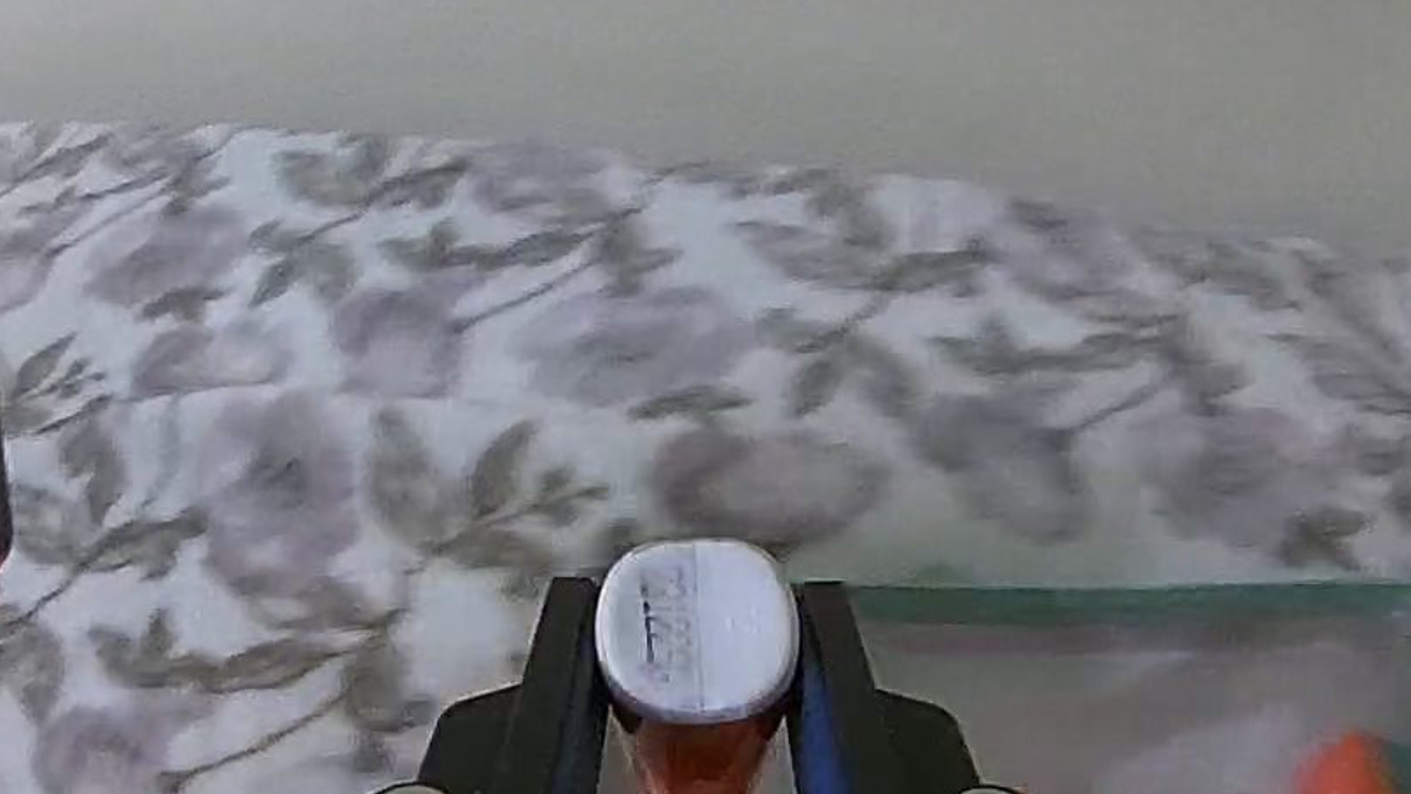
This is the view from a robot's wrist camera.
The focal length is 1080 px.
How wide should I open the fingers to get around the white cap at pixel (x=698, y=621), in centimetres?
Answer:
2.0
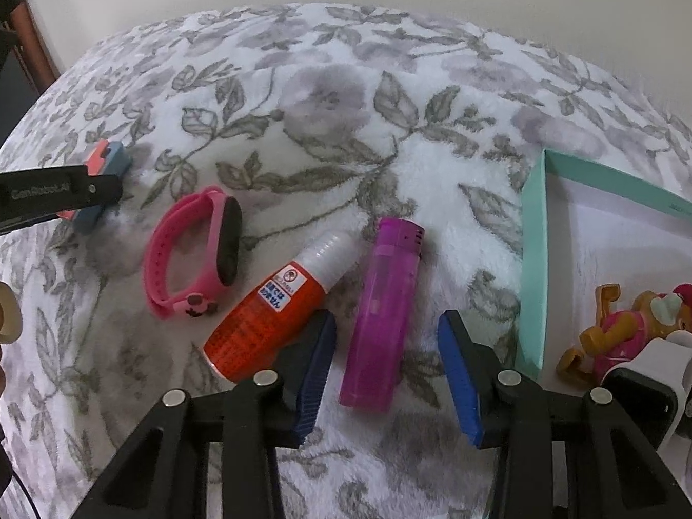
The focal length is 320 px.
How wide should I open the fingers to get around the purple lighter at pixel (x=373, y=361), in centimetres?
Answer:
2.0
